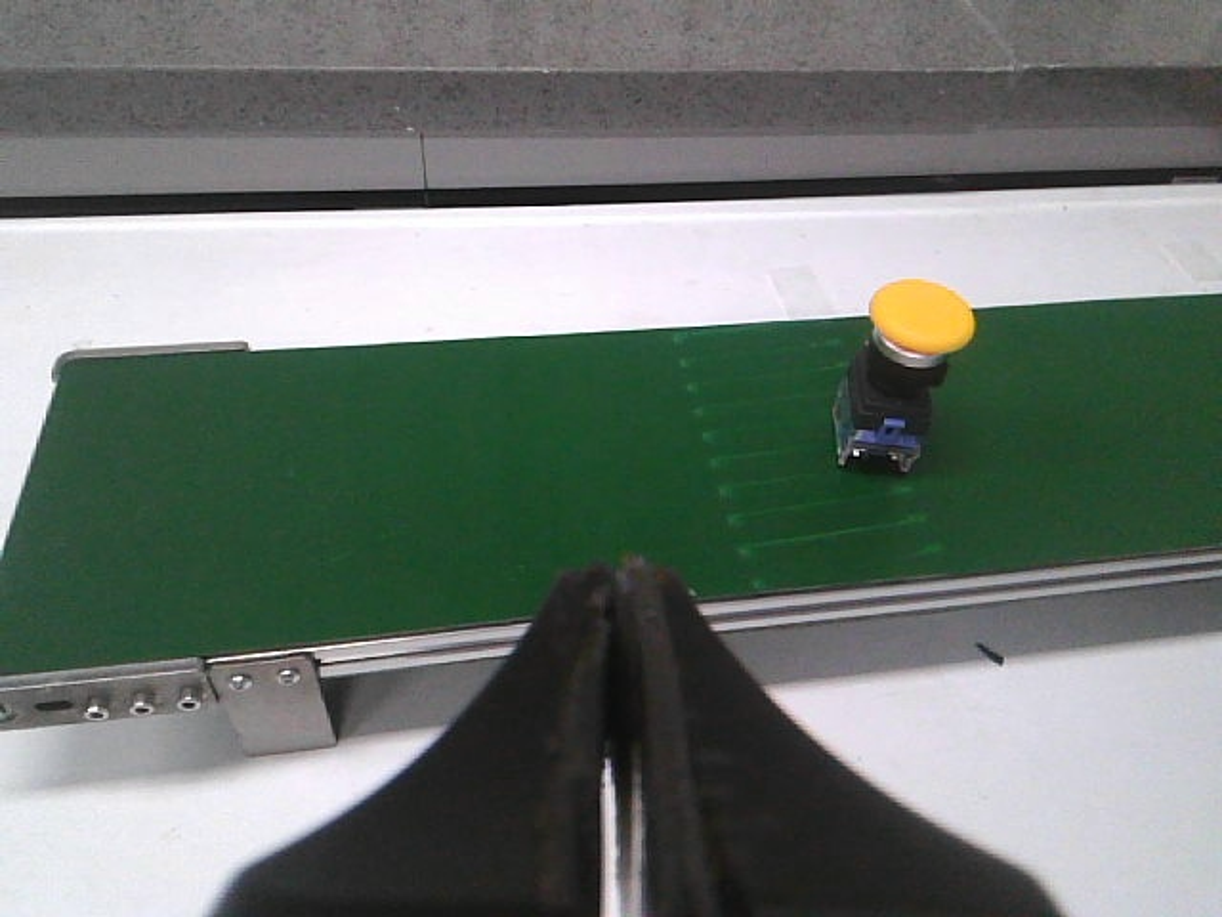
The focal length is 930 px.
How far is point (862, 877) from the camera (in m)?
0.061
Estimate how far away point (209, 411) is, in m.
0.385
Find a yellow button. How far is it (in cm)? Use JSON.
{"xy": [923, 316], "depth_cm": 35.0}
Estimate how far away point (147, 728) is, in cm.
36.2
